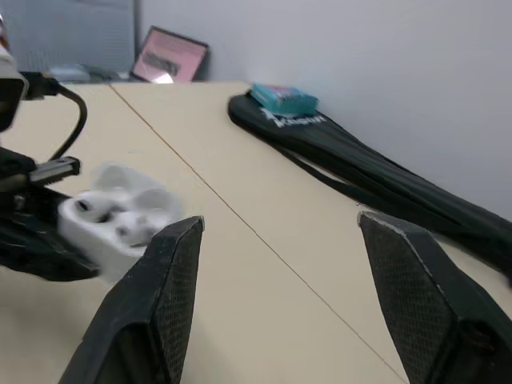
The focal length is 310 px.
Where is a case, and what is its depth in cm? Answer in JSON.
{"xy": [121, 214], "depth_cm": 15.2}
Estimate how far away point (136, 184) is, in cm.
16.0
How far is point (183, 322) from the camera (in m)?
0.075
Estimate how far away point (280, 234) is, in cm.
39.4
